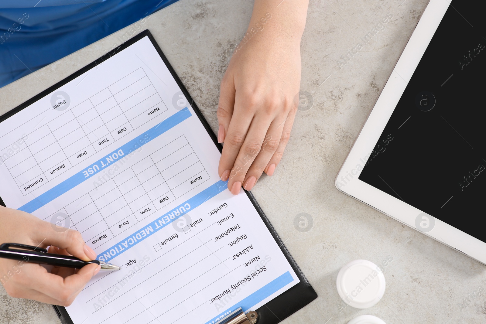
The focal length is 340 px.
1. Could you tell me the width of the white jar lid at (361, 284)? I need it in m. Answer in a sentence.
Width-wise, the white jar lid at (361, 284) comes in at 0.047 m.
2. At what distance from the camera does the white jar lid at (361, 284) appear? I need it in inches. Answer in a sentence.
The camera is separated from the white jar lid at (361, 284) by 13.1 in.
